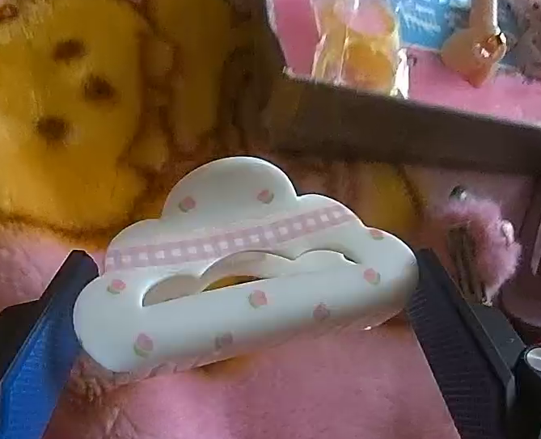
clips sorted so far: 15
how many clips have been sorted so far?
15 clips
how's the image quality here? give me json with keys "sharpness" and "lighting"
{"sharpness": "a bit soft", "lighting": "uneven, with some shadowy areas"}
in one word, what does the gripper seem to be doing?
grasping
What's the camera's distance to the white cloud-shaped hair clip at <242, 283>?
Roughly 106mm from the viewpoint.
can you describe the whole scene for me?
a white cloud-shaped clip with little strawberries and a checked band sits between two dark gripper fingers. under it is a fuzzy pink and yellow fabric with a cartoon-like pattern. a box with a pink inside and a few small items is at the top right, and a fluffy pink clip is on the right.
Find the depth of the spot at <452, 145>.
The camera is 191mm from the spot at <452, 145>.
Work out which of the spot at pixel <4, 128> and the yellow packet at <355, 40> is closer to the camera.
The spot at pixel <4, 128> sits closer.
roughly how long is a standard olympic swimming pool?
50 metres
